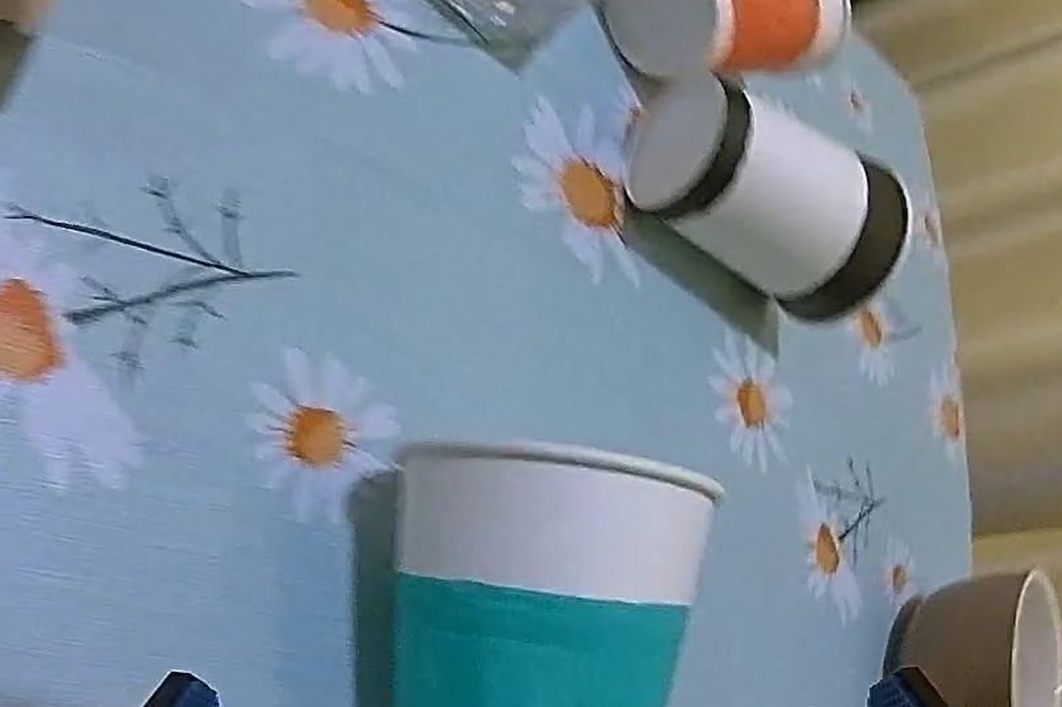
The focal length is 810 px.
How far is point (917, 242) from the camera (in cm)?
47.2
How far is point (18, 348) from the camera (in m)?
0.14
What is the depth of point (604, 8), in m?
0.29
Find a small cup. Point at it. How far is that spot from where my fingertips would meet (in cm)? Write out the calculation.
Where the fingertips would meet: pixel (546, 667), depth ≈ 13.1 cm
Small cup: pixel (548, 570), depth ≈ 15.0 cm
Ahead = object depth − fingertip depth = 15.0 − 13.1 = 1.9 cm
Right of the fingertips ≈ 0.0 cm
Down from the fingertips ≈ -1.4 cm
Straight-line distance = √(ahead² + right² + down²) = √(1.9² + 0.0² + (-1.4)²) = 2.4 cm
